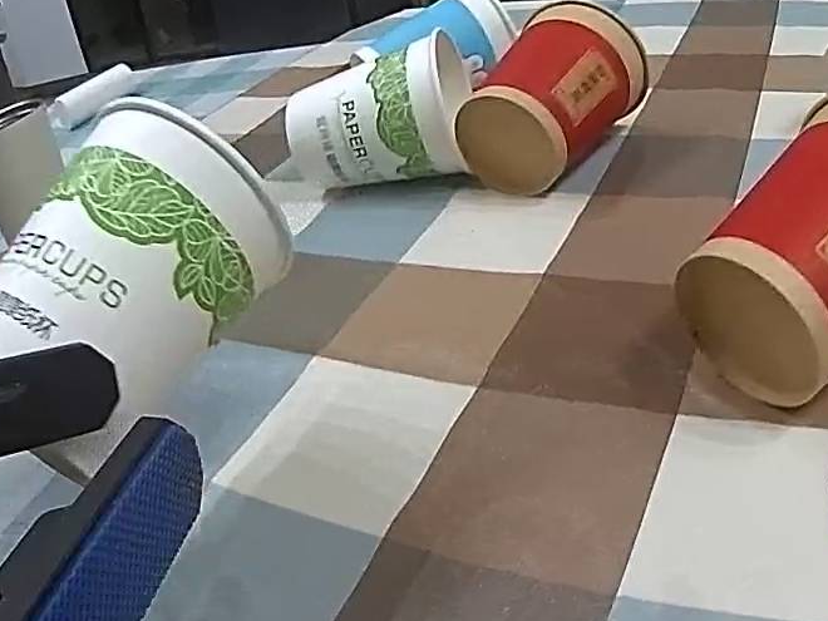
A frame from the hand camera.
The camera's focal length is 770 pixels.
Operator: Which way, right or left, should the red cup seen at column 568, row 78 be shifted to be centred horizontally in the image?
Robot: left
Operator: Is a finger opening of 10 centimetres wide enough for the red cup? Reply YES or NO.
Robot: YES
